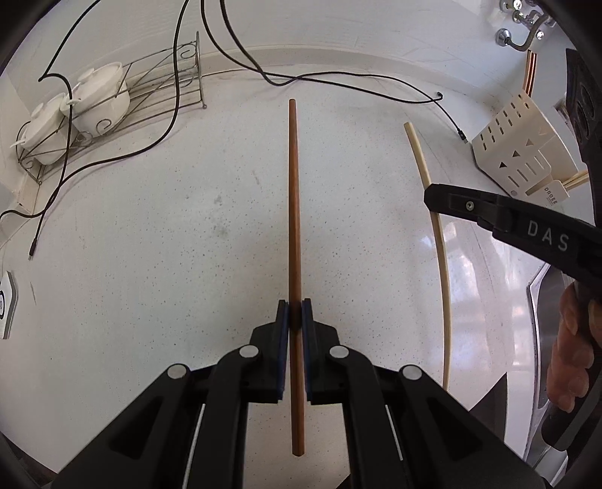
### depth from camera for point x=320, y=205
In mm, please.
224 millimetres

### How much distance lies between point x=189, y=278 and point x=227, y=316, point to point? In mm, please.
47 millimetres

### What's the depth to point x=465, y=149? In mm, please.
303 millimetres

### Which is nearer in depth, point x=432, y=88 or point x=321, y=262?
Point x=321, y=262

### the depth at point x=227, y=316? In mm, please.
182 millimetres

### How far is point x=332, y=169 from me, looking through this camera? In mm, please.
240 millimetres

